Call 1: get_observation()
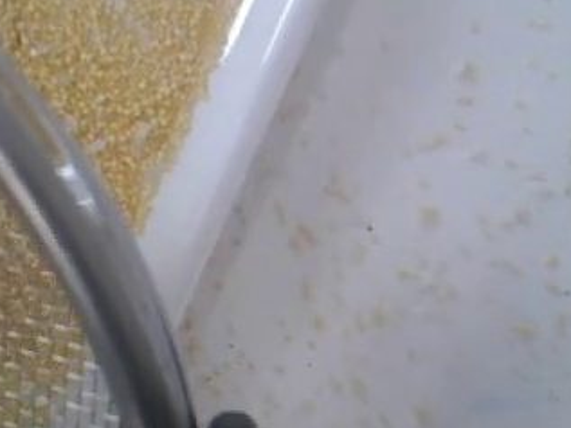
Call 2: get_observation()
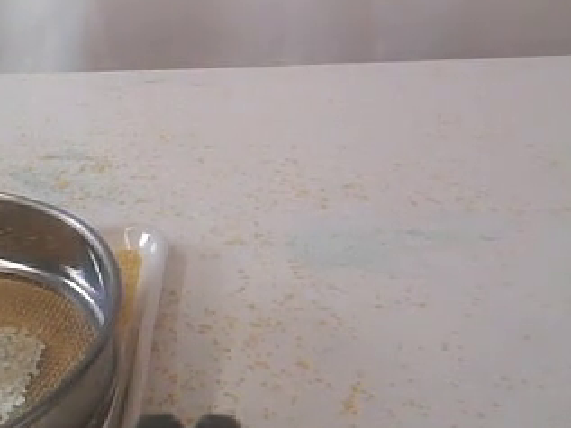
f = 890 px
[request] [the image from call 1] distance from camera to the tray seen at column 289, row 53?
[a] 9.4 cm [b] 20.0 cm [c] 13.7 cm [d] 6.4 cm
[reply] b
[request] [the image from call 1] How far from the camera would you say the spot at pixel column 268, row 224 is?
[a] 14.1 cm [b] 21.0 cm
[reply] b
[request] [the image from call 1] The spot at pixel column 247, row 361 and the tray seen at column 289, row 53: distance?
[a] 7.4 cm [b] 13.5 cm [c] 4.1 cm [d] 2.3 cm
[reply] a
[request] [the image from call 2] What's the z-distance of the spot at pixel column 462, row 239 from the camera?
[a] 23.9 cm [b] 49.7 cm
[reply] b
